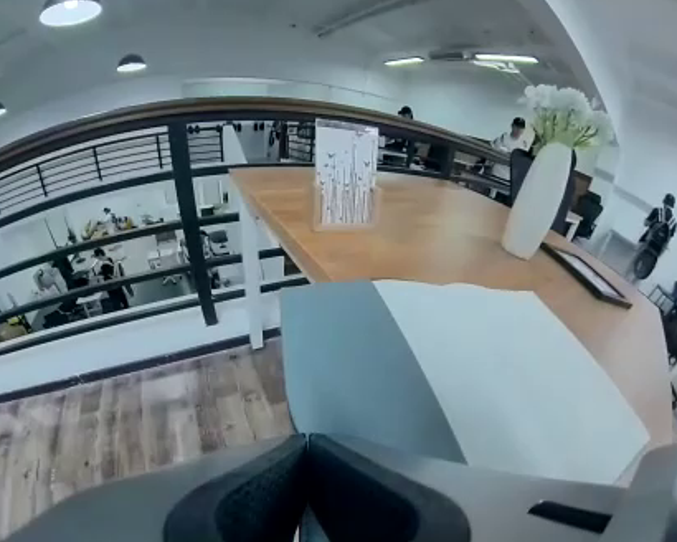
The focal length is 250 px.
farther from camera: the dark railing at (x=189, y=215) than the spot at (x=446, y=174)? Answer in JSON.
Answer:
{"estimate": false}
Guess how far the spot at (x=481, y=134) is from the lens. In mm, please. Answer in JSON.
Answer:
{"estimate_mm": 4717}
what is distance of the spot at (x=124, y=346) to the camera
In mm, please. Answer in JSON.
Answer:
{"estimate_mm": 864}
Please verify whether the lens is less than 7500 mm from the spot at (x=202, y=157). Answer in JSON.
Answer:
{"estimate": true}
